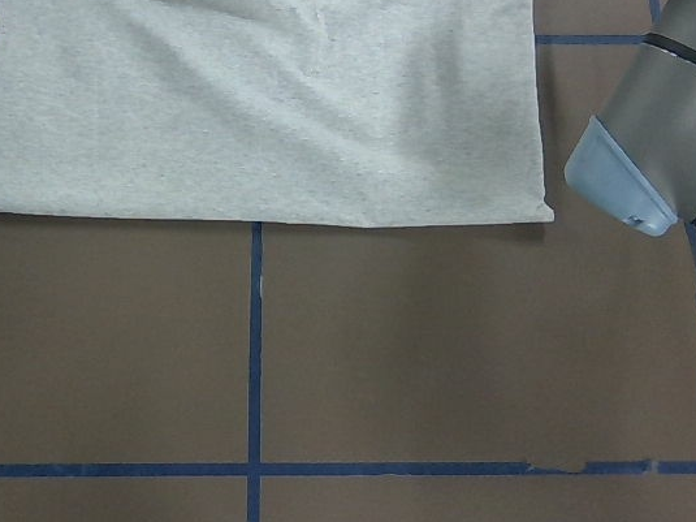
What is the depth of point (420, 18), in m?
0.897
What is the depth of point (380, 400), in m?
0.780
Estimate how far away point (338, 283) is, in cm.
81.4
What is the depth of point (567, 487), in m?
0.758
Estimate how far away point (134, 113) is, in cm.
86.2
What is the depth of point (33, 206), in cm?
82.5
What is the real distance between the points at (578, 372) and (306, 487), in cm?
25.5
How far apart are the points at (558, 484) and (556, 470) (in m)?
0.012
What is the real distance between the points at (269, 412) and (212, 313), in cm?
9.8
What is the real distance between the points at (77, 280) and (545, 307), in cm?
41.8
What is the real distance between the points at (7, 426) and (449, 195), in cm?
43.0
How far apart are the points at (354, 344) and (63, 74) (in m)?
0.370
